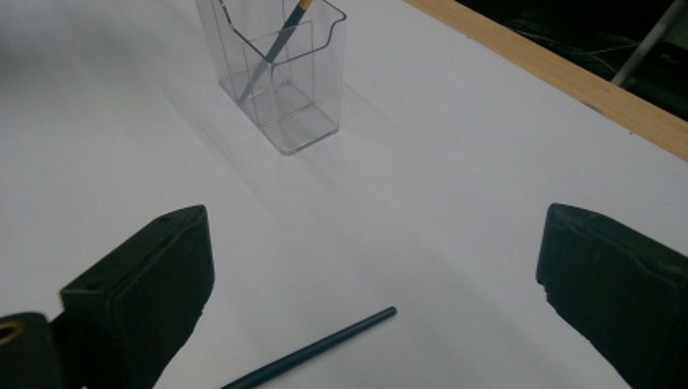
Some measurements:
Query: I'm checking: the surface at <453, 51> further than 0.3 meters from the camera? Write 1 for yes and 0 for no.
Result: 1
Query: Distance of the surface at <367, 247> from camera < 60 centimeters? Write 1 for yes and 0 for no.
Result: 1
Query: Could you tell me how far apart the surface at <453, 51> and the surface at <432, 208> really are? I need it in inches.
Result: around 9.0 inches
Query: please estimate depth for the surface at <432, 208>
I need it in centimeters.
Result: around 27.2 centimeters
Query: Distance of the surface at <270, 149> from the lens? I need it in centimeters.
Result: around 29.9 centimeters
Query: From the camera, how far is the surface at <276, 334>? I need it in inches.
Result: around 8.3 inches
